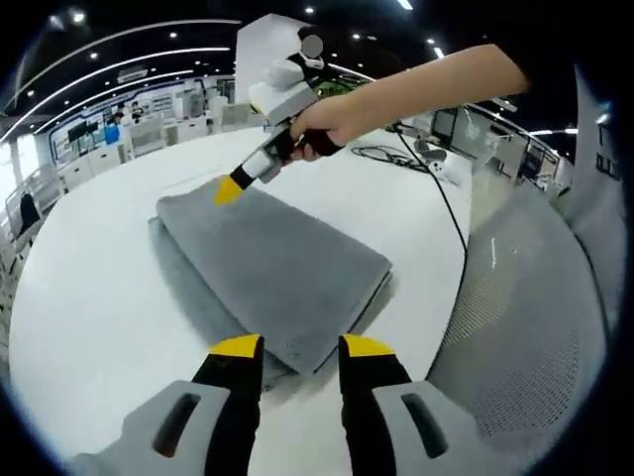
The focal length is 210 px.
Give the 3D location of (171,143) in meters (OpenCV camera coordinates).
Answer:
(-1.796, -1.256, 2.045)

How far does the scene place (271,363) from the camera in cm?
14.9

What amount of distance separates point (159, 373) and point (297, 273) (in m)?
0.172

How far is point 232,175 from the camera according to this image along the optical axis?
9.51 inches

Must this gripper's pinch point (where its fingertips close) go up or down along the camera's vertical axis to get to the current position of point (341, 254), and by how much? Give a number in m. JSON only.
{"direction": "up", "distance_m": 0.035}

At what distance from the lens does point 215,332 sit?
165 millimetres

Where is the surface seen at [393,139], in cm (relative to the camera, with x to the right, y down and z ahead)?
(52.7, -64.9, 115.6)

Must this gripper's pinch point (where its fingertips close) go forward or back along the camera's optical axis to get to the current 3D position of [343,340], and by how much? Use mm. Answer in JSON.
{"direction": "back", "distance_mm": 23}

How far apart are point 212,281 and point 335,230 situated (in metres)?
0.163

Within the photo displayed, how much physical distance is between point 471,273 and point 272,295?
283mm

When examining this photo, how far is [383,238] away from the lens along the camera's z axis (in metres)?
0.301

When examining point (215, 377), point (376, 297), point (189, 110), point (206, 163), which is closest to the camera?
point (215, 377)

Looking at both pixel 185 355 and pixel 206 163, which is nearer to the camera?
pixel 185 355

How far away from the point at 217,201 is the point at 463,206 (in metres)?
0.565

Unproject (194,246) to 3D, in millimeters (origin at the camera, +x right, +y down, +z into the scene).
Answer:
(-141, 7, 226)

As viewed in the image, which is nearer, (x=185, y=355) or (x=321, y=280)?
(x=185, y=355)

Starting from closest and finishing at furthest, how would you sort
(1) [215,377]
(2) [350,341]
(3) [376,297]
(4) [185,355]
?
1. (1) [215,377]
2. (2) [350,341]
3. (4) [185,355]
4. (3) [376,297]

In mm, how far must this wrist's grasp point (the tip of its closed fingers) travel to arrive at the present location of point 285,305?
59

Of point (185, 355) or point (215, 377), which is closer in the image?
point (215, 377)

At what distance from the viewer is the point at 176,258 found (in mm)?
232

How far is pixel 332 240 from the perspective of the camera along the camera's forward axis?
257 mm

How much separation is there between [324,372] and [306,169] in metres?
0.466

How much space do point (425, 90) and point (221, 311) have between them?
31.2 cm

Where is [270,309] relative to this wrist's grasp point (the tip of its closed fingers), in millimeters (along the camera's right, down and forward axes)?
(-33, 10, 50)

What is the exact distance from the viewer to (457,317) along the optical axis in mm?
191

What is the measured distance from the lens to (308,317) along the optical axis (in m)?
0.172

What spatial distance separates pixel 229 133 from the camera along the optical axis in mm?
957
